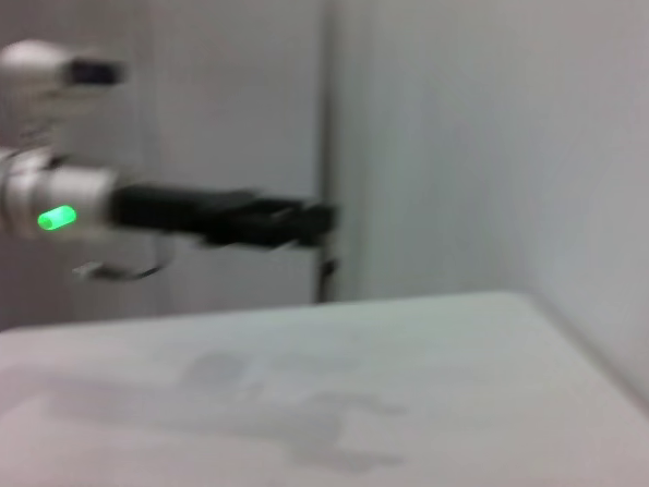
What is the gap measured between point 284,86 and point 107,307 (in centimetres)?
63.8

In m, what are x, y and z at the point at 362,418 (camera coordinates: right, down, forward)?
(0.031, 0.143, 0.535)

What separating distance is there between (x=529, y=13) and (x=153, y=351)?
524 mm

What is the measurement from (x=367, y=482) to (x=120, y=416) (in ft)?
0.703

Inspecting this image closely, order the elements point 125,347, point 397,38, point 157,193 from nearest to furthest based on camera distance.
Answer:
1. point 157,193
2. point 125,347
3. point 397,38

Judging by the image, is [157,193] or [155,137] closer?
[157,193]

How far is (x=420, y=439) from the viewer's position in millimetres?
509

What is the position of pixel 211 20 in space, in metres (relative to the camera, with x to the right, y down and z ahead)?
(-0.229, -0.453, 1.359)

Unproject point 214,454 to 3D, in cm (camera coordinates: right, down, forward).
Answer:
(-8.2, 15.9, 49.9)

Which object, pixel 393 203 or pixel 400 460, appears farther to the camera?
pixel 393 203

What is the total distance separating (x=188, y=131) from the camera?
56.48 inches

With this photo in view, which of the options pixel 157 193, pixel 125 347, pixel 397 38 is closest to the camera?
pixel 157 193

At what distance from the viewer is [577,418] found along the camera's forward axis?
0.529m

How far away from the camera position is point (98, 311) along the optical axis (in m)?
1.515

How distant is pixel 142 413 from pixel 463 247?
0.509m

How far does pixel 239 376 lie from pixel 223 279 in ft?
3.195

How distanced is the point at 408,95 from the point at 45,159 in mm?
747

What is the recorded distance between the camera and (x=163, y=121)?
141.9cm

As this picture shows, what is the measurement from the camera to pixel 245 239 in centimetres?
43.0

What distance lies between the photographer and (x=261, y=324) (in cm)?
68.5

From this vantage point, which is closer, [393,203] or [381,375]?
[381,375]

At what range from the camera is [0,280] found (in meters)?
1.413

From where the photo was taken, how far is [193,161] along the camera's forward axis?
1460 millimetres
